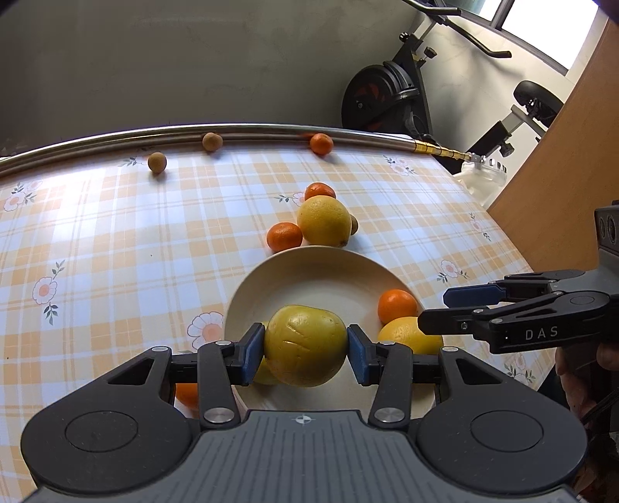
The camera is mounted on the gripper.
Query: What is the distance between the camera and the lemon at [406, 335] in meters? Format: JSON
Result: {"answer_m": 0.216}
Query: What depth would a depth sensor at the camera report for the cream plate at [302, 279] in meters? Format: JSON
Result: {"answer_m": 0.276}
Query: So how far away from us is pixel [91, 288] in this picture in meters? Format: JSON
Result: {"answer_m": 0.212}
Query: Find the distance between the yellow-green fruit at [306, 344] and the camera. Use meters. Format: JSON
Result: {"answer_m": 0.126}
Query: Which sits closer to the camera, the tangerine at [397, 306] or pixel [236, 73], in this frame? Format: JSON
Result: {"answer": "tangerine at [397, 306]"}
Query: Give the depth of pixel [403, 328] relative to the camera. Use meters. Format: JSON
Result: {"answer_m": 0.221}
